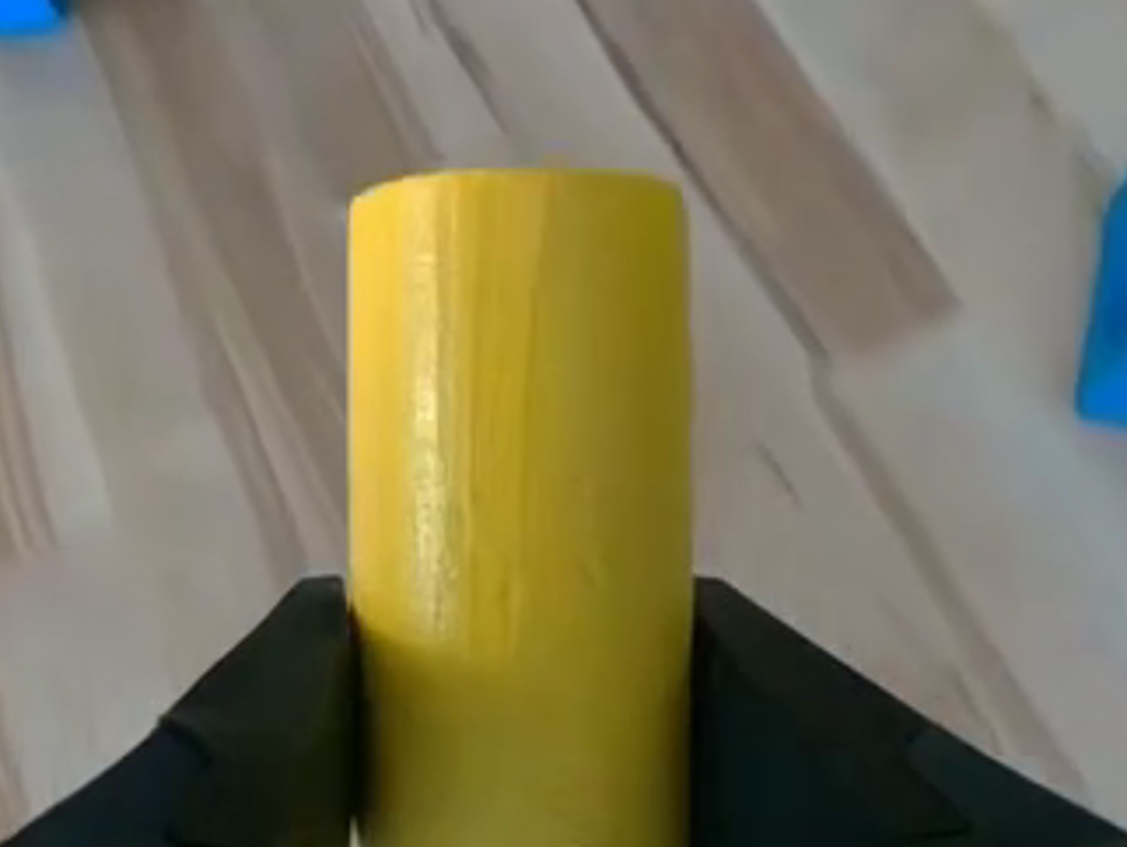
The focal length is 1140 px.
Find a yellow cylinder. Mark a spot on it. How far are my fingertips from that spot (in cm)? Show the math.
Where the fingertips would meet: at (515, 643), depth ≈ 11.0 cm
Yellow cylinder: at (516, 264), depth ≈ 8.7 cm
Ahead = object depth - fingertip depth = 8.7 - 11.0 = -2.3 cm
Right of the fingertips ≈ -0.2 cm
Down from the fingertips ≈ -3.3 cm
Distance = √(ahead² + right² + down²) = √((-2.3)² + (-0.2)² + (-3.3)²) = 4.0 cm
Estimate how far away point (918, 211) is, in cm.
28.8
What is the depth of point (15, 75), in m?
0.356
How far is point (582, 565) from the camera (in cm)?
8.7
